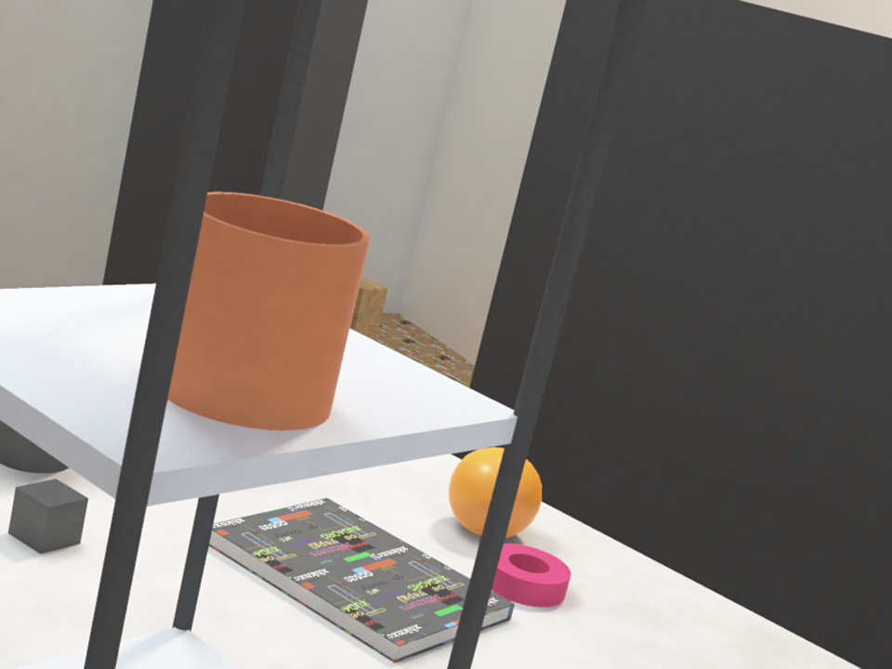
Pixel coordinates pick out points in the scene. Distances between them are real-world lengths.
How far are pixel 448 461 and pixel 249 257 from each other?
0.750m

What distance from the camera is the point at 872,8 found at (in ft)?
11.781

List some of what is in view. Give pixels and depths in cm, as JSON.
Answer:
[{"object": "book", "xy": [354, 576], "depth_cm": 104.1}, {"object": "cube", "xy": [47, 516], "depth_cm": 98.7}]

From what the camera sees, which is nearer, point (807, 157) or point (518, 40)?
point (807, 157)

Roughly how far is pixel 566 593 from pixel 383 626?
0.200m

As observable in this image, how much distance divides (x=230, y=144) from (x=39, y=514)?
1.953m

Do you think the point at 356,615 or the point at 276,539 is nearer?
the point at 356,615

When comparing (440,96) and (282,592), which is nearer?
(282,592)

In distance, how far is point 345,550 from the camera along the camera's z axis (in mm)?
1079

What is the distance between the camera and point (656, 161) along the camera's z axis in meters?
1.533

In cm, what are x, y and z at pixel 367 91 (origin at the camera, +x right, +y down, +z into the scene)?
(-25.6, -79.3, 489.1)

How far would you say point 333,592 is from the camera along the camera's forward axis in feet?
3.314

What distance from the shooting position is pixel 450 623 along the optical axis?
1.007 meters

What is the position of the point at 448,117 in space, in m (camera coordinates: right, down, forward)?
(0.008, -0.733, 5.068)

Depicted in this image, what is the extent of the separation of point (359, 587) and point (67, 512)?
202 millimetres

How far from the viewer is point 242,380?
2.053 ft

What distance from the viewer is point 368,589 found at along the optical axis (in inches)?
40.42

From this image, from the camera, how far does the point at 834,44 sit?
140.4cm
